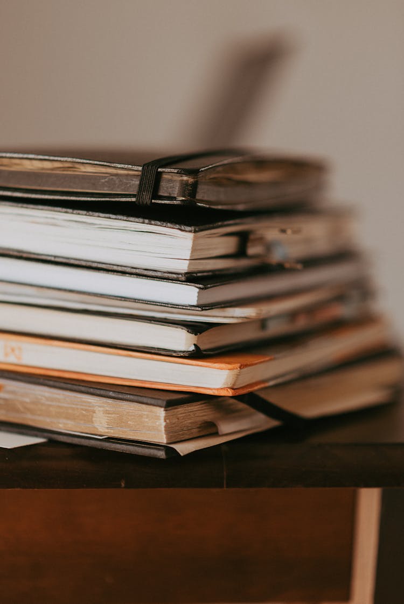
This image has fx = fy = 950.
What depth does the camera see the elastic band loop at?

494 millimeters

